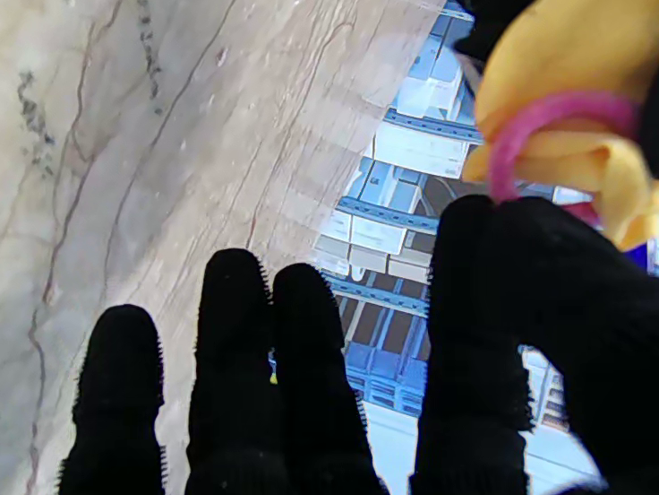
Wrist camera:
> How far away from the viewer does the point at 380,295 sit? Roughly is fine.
50 centimeters or so.
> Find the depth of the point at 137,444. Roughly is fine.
10 centimeters from the camera.
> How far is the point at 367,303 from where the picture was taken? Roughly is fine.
Roughly 49 centimeters.
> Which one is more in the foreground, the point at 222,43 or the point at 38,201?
The point at 38,201 is closest.
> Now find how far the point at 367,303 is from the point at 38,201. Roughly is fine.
roughly 37 centimeters
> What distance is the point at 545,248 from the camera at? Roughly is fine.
Estimated at 8 centimeters.
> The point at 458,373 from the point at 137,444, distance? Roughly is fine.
About 7 centimeters, straight-line.
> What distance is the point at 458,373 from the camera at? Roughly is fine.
About 11 centimeters from the camera.
